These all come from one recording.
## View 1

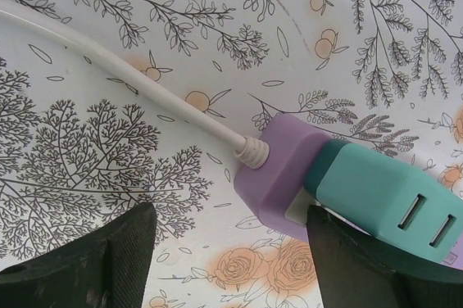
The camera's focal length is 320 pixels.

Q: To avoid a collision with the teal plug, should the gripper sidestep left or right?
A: left
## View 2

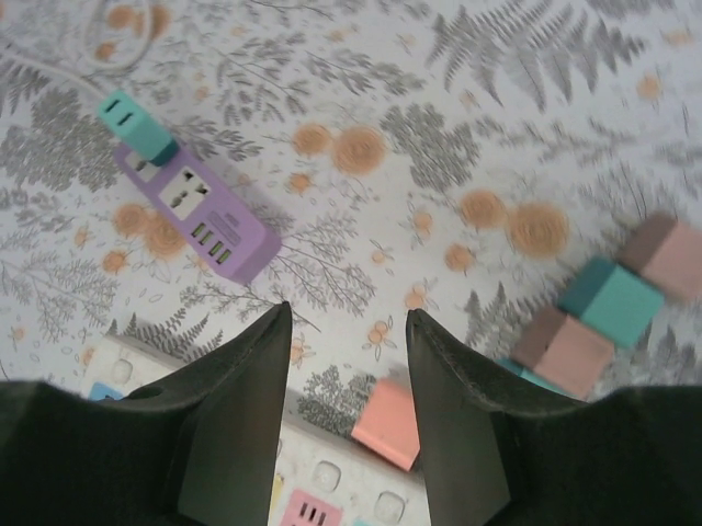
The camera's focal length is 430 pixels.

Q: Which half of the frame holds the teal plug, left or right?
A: left
